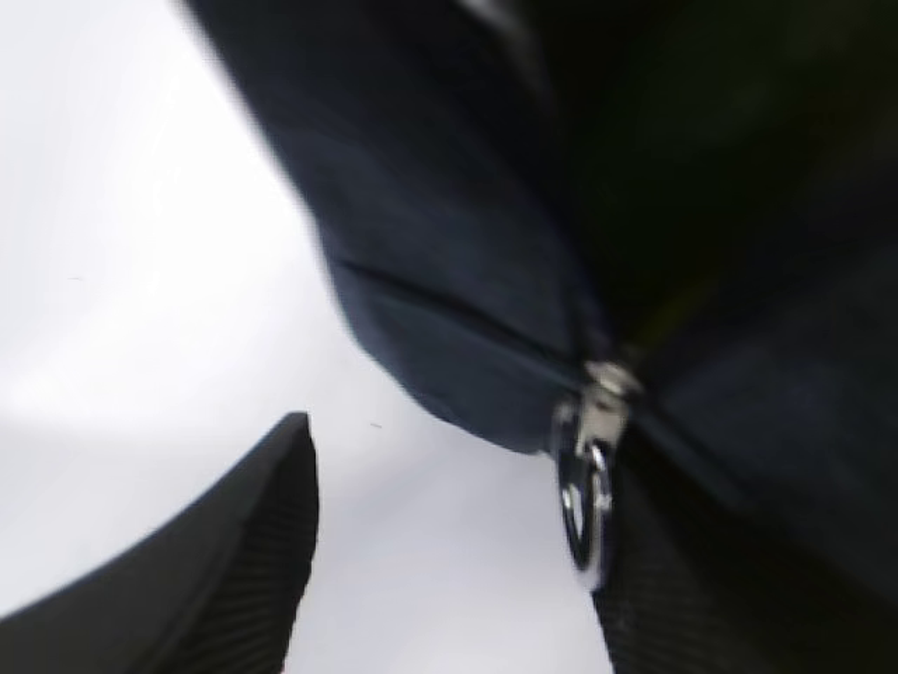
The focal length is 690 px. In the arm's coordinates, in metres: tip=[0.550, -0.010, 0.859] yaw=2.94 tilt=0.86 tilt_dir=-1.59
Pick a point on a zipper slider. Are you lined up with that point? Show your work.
Zipper slider: pixel (591, 424)
Going straight down, the gripper lands at: (502, 518)
Offset right in the picture ≈ 0.026 m
Offset up in the picture ≈ 0.003 m
Picture right, in the arm's axes = (cos(yaw), sin(yaw)) = (cos(2.94), sin(2.94)) = (-0.980, 0.200)
Picture up, in the arm's axes = (-sin(yaw), cos(yaw)) = (-0.200, -0.980)
Move = offset right · picture right + offset up · picture up = 0.026 · (-0.980, 0.200) + 0.003 · (-0.200, -0.980) = (-0.026, 0.002) m
Goal = tip + move = (0.550, -0.010) + (-0.026, 0.002) = (0.524, -0.008) m
Distance to move = √((-0.026)² + 0.002²) = 0.026 m
Lined up (within 0.02 m)? 0.026 ≥ 0.02, so no
